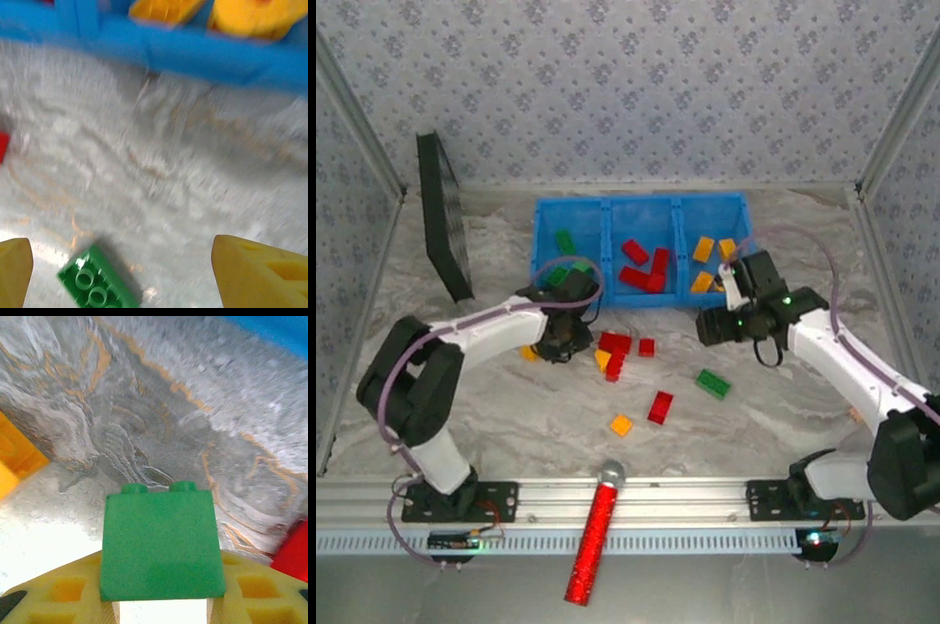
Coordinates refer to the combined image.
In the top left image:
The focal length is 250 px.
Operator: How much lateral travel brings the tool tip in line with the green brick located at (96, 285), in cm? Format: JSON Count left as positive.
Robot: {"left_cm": 1.8}
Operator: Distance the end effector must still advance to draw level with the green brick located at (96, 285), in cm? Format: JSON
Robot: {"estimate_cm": 5.6}
